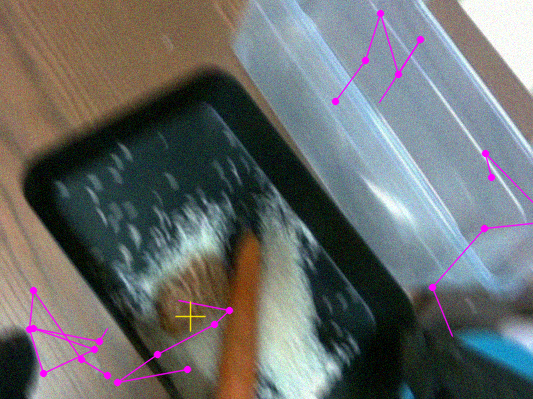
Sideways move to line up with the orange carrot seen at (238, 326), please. right: 1.4cm
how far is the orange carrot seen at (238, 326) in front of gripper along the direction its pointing roughly 14.3cm
